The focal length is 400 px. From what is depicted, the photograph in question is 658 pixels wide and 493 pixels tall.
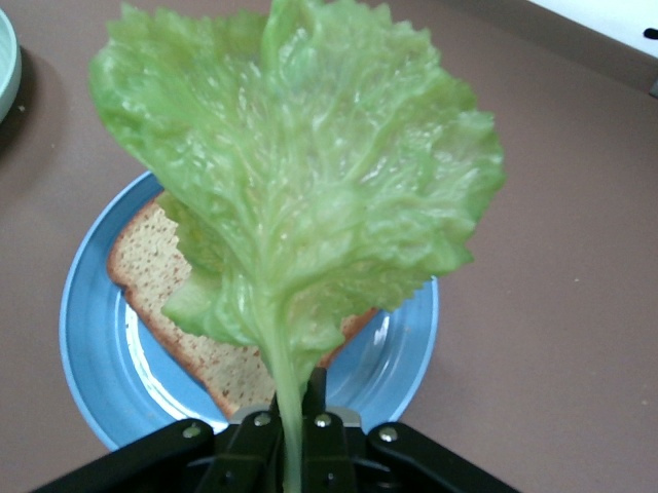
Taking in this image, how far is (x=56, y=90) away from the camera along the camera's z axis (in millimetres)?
300

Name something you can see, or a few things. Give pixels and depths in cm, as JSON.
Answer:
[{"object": "blue plate", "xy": [94, 340], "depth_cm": 20.5}, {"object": "ruffled green lettuce leaf", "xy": [309, 175], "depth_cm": 10.8}]

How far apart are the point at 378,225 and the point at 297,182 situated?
2.5 centimetres

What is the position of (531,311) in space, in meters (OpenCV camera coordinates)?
(0.121, 0.039, 0.241)

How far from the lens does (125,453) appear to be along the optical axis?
0.10 m

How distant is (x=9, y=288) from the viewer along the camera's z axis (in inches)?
9.23

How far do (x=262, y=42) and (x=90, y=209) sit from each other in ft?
0.69

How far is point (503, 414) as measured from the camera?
21.6 centimetres

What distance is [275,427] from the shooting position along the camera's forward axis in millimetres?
115

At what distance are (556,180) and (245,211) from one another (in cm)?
25.5

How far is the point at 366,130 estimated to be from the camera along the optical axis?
0.352ft

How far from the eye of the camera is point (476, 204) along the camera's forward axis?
0.11 m

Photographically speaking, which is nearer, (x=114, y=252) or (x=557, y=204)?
(x=114, y=252)

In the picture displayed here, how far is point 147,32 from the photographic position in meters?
0.10

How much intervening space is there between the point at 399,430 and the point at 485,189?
0.234 feet

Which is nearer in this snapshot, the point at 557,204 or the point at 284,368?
the point at 284,368

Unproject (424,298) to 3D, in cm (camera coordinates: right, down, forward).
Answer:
(4.9, 2.7, 21.3)
